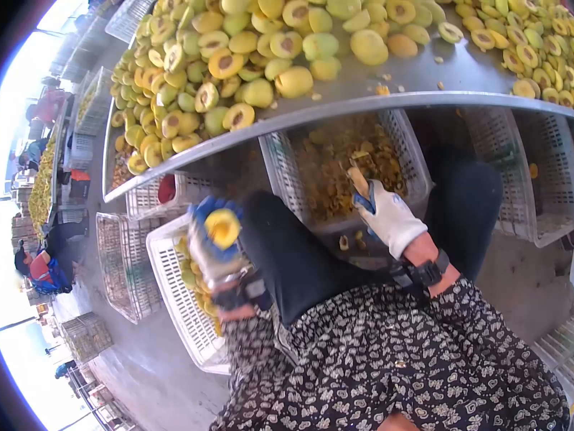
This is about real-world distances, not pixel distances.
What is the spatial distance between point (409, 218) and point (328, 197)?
1.357 feet

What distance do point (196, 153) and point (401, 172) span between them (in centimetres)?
56.1

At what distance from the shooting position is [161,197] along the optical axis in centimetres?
65.6

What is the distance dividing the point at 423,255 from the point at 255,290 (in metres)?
0.261

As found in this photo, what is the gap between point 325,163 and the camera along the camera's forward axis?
28.01 inches

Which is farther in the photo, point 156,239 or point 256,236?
point 156,239

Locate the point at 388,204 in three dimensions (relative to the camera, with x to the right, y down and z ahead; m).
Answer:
(0.146, -0.017, 0.296)

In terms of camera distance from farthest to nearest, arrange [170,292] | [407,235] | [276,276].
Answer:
[170,292]
[276,276]
[407,235]

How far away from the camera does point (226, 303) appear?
32.5 centimetres

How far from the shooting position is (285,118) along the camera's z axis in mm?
339

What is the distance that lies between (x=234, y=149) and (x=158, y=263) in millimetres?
511

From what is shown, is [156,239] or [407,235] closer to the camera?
[407,235]

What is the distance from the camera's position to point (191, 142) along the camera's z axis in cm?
41.6

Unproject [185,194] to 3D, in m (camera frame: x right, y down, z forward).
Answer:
(-0.338, -0.070, 0.678)

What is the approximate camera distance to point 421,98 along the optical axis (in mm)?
252

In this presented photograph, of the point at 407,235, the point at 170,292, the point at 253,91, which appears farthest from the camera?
the point at 170,292

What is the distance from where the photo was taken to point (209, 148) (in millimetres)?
378

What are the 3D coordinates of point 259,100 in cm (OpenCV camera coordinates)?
(-5.5, -21.1, 36.7)

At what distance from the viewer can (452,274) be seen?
248mm

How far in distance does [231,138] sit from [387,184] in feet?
1.546

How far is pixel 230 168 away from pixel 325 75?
58.8 centimetres

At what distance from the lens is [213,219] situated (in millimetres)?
358
